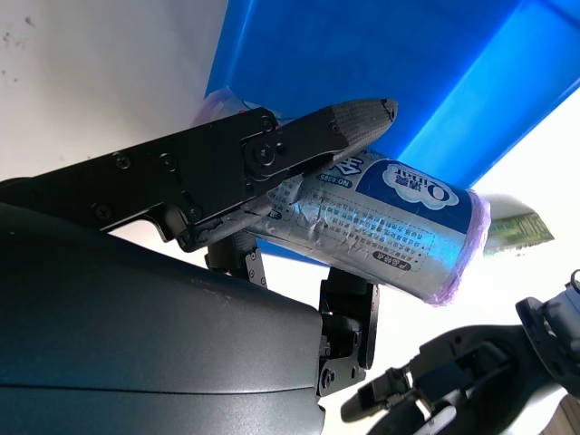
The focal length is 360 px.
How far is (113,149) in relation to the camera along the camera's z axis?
0.274 meters

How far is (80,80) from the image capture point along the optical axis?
0.235 m

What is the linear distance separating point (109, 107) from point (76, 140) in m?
0.042

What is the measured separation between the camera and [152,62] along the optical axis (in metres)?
0.229

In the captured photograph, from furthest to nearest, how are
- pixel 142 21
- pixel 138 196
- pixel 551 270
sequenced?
1. pixel 551 270
2. pixel 142 21
3. pixel 138 196

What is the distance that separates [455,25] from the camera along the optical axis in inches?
8.65

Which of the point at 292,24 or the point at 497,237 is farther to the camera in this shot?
the point at 497,237

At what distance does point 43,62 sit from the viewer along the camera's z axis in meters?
0.224

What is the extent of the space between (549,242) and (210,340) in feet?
1.397

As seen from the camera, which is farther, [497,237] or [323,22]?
[497,237]

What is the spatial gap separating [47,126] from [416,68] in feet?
0.869

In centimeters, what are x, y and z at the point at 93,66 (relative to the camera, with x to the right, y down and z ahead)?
(-13.2, -9.8, 22.8)

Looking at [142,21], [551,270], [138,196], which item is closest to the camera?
[138,196]

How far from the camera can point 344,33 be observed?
0.221m

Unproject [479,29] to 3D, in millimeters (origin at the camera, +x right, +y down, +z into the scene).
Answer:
(114, -119, 221)

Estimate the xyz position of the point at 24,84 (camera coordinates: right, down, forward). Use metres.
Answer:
(-0.180, -0.088, 0.234)

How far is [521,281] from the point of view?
47.2 cm

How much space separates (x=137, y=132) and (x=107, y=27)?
73mm

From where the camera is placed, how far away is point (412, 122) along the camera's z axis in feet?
0.889

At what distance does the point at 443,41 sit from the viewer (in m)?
0.227

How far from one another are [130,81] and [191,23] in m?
0.060

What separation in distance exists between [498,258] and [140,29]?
398mm

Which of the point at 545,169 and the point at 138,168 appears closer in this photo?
the point at 138,168
